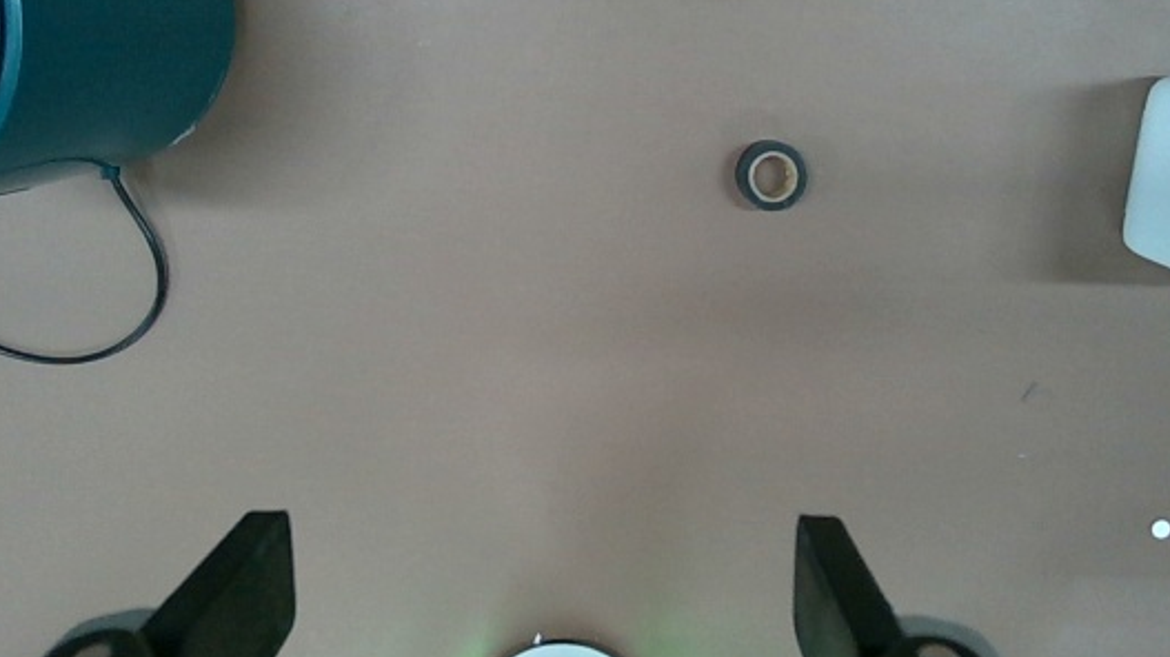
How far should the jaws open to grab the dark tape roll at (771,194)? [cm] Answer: 5.6 centimetres
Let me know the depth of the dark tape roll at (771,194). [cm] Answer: 67.6 centimetres
